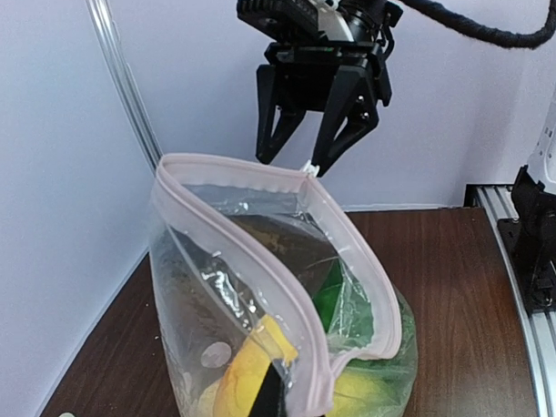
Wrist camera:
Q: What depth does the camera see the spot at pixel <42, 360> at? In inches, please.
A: 15.5 in
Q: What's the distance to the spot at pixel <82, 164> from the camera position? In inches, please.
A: 20.8 in
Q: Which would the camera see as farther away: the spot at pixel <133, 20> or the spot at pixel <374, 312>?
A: the spot at pixel <133, 20>
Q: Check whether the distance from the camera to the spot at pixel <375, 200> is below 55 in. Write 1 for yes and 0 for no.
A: 1
